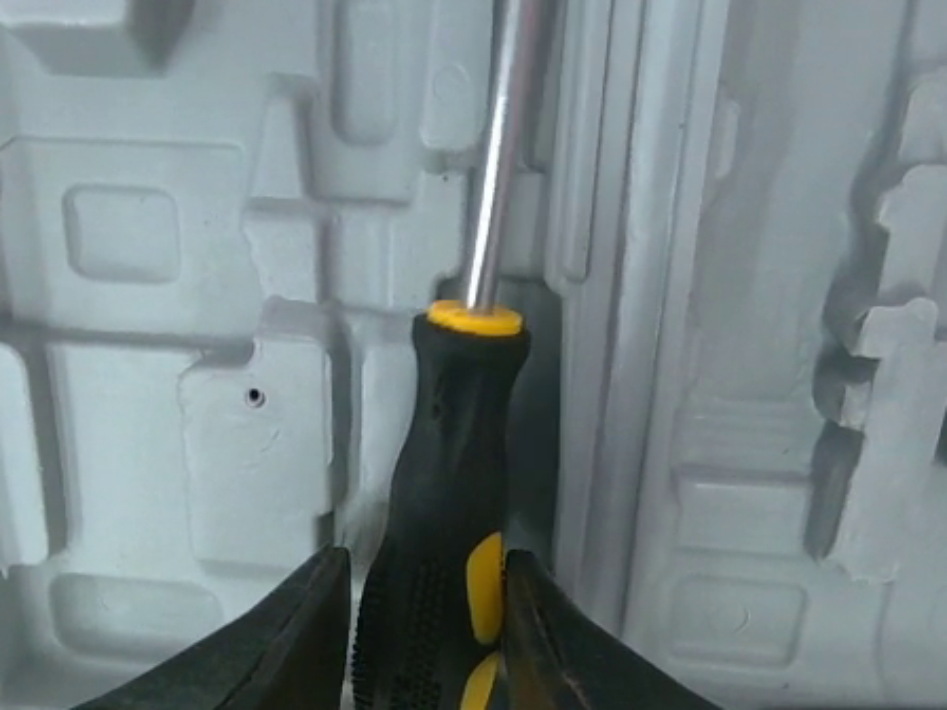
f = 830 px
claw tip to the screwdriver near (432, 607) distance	21 millimeters
